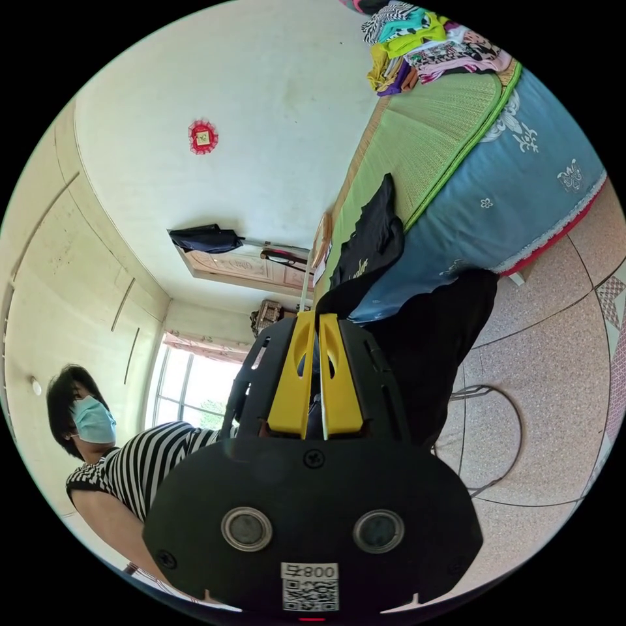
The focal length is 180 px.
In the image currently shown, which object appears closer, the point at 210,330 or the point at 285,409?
the point at 285,409

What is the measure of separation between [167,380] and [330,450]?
4444 mm

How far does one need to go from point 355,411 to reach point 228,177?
1.75 metres

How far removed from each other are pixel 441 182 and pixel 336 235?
36.90 inches

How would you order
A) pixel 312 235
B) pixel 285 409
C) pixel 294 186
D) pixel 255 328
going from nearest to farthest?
pixel 285 409
pixel 294 186
pixel 312 235
pixel 255 328

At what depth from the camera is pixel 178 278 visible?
2.60 metres

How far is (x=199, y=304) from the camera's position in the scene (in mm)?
3380

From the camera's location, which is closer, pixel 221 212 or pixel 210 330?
pixel 221 212

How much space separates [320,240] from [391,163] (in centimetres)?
94.9

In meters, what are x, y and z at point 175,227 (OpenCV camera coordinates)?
(-1.610, -1.037, 1.598)

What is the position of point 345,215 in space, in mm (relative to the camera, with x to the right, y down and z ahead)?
(183, -599, 977)

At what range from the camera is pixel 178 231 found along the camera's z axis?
1630 mm

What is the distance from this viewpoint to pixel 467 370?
25.14 inches

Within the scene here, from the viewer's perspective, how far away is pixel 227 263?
2256mm

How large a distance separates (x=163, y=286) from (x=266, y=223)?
2822 mm

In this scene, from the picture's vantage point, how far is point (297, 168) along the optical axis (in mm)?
1080

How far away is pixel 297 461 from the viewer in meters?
0.04

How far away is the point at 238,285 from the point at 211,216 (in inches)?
49.31

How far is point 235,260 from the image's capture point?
7.167 feet

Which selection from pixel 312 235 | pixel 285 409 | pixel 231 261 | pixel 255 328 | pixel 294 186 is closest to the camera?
pixel 285 409

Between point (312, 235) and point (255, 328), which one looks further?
point (255, 328)

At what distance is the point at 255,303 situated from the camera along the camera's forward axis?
10.244ft

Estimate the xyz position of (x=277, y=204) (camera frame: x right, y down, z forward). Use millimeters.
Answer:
(-324, -977, 1398)
